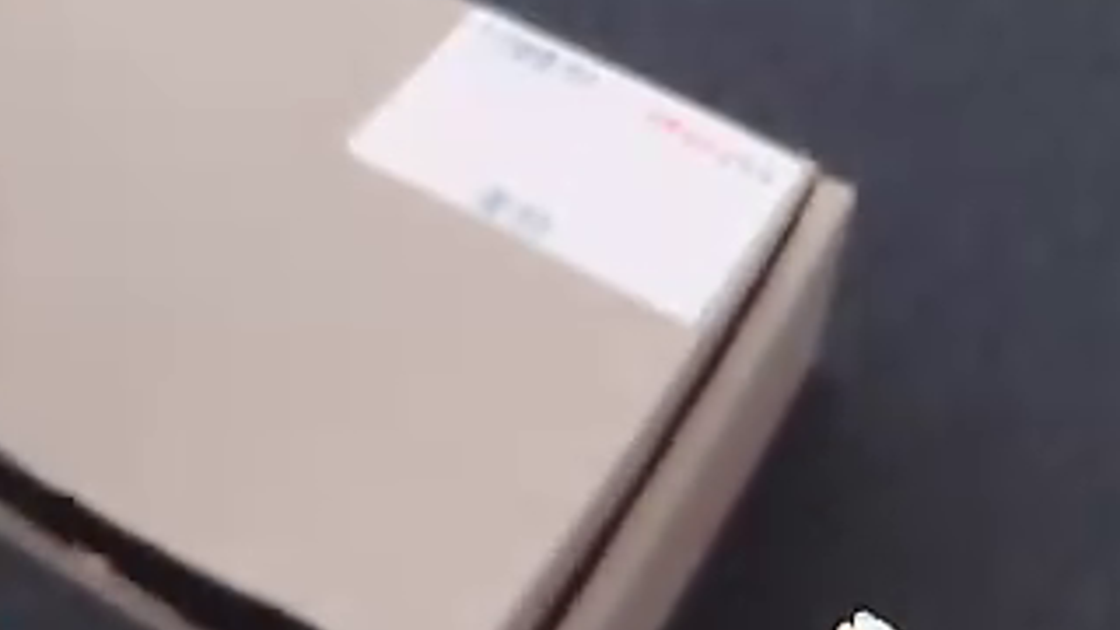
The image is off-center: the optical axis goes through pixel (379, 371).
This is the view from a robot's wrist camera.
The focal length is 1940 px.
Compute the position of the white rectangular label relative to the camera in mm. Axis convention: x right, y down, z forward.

(30, -40, 339)

